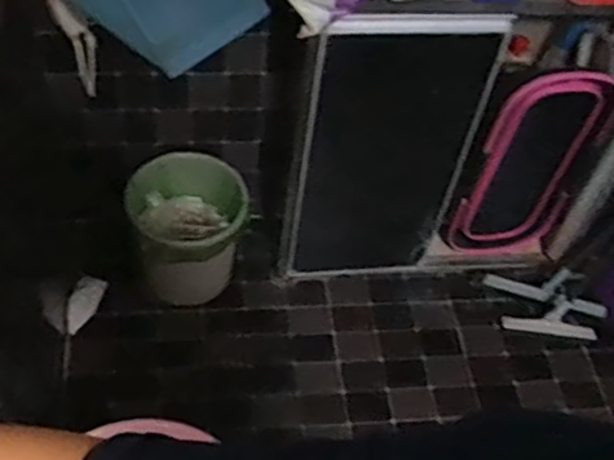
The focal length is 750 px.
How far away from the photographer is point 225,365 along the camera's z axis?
164.6 cm

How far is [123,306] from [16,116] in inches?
18.87

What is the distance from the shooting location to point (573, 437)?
1.683m

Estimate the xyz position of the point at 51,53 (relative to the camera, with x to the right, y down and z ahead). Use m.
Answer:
(-0.499, -0.344, 1.457)

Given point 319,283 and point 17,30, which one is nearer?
point 17,30

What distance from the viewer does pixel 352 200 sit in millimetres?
1673

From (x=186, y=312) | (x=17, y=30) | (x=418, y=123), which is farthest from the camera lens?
(x=186, y=312)

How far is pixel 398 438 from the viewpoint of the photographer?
166.4cm

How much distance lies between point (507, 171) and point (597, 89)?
28.0 centimetres

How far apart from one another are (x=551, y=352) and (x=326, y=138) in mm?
765

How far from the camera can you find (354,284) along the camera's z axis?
1.825 meters

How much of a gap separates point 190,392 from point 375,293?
1.699 feet

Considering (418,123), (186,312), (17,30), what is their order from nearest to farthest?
(17,30), (418,123), (186,312)

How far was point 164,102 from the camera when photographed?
162.0 cm

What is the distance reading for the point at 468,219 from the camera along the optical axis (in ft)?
5.834

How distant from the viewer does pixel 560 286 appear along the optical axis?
1.857m

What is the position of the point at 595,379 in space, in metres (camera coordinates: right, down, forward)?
(0.661, 0.342, 1.746)

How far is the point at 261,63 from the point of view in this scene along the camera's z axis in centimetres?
153.0

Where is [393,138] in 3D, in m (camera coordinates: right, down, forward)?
(0.181, -0.191, 1.584)

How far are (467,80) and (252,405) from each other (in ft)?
2.613

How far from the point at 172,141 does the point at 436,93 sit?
596mm

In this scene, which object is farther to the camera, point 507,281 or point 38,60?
point 507,281
